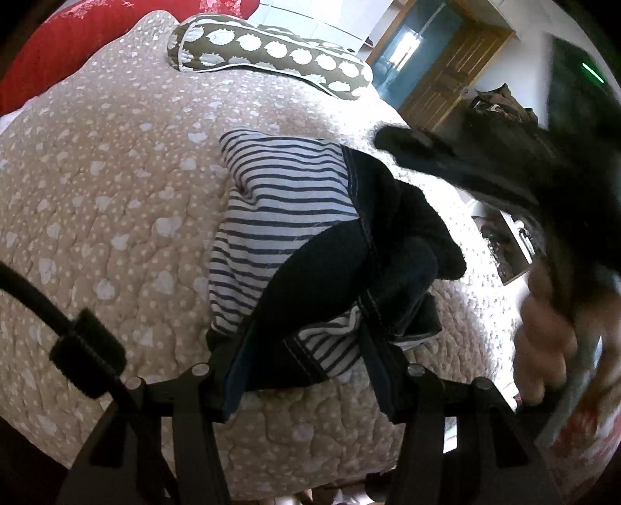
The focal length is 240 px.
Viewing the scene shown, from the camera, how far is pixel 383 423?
0.128m

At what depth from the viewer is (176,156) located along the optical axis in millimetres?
158

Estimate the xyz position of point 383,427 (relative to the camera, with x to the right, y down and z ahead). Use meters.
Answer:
(0.050, 0.112, 0.127)

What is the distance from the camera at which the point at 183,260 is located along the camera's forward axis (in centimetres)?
12.4

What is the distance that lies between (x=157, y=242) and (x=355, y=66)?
1.566ft

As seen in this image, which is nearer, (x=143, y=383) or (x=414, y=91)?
(x=143, y=383)

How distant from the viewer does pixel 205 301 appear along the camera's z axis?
4.71 inches

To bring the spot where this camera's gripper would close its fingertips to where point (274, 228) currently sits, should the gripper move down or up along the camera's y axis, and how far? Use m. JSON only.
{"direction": "up", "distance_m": 0.050}

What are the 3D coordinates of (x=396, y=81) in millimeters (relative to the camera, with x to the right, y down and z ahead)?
(1191, -2443, 2408)

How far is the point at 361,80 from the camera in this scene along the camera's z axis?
1.234 ft

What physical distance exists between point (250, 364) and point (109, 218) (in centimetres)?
12.8

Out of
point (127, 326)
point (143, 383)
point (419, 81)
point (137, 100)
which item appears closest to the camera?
point (143, 383)

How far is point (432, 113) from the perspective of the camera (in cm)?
198.8

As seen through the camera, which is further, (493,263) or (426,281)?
(493,263)

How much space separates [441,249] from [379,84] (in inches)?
134.99

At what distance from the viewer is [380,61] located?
6.957 ft

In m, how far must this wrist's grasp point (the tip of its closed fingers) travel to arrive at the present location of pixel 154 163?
0.165

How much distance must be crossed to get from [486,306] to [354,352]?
0.840 ft

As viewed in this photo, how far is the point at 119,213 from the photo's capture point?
0.117m

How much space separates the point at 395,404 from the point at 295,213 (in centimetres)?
8.9

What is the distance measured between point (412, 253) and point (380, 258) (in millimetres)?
17

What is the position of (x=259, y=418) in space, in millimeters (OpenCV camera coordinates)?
(-25, 81, 103)

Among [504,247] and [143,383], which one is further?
[504,247]

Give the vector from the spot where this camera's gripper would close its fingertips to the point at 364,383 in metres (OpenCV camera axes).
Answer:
(0.036, 0.043, 0.004)

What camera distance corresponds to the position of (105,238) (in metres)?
0.106

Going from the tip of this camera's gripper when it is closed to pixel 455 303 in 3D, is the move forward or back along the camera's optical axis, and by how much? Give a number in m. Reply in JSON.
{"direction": "forward", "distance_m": 0.085}

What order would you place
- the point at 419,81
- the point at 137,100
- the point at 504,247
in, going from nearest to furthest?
the point at 137,100
the point at 504,247
the point at 419,81
